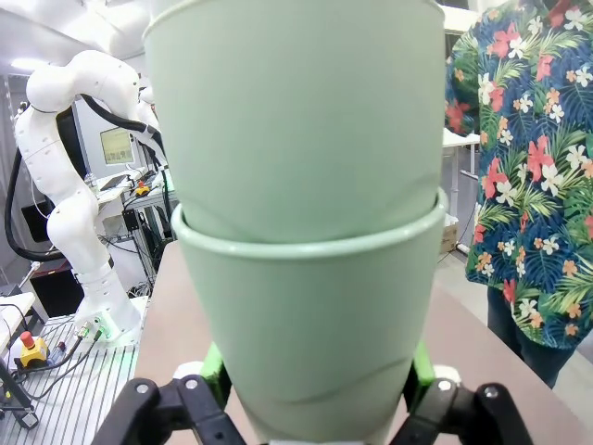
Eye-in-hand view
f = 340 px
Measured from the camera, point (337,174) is 6.1 cm away.
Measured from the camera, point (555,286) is 44.0 cm away.
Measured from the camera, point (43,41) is 276.1 cm away.
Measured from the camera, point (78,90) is 63.1 cm away.
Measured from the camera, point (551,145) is 40.4 cm away.
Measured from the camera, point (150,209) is 259.5 cm away.
